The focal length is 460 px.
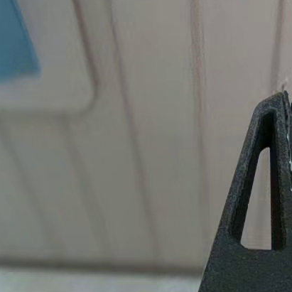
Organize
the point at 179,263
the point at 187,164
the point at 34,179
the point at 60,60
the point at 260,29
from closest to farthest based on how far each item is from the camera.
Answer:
the point at 260,29 < the point at 60,60 < the point at 187,164 < the point at 34,179 < the point at 179,263

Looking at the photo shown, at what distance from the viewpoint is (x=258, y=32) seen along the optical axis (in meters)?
0.678

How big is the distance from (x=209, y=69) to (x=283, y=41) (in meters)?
0.129

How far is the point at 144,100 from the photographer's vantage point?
0.823 meters

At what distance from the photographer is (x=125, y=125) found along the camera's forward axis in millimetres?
878

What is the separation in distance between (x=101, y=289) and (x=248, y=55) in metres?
0.776

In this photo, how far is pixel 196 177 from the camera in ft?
3.121

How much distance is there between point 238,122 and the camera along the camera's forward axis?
816 mm

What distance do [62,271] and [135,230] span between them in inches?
11.00

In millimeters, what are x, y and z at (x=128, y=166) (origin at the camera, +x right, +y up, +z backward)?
(-28, -39, -964)

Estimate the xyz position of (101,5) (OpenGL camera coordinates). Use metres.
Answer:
(-0.059, 0.204, -0.703)

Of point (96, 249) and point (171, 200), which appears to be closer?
point (171, 200)

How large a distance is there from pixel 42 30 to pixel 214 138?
0.338 meters

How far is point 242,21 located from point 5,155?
0.556 meters

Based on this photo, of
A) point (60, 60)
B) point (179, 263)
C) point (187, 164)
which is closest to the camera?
point (60, 60)

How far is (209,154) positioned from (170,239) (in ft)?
1.046

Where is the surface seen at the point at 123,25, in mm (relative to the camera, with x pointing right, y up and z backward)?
(-30, 181, -721)

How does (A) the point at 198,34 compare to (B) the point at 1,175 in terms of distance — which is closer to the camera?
(A) the point at 198,34

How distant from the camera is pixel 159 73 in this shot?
2.538 feet

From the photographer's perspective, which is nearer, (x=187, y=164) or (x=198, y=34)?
(x=198, y=34)

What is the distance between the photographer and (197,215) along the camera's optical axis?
1.048 m

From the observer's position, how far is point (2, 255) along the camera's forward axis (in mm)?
1309

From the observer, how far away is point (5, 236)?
48.75 inches
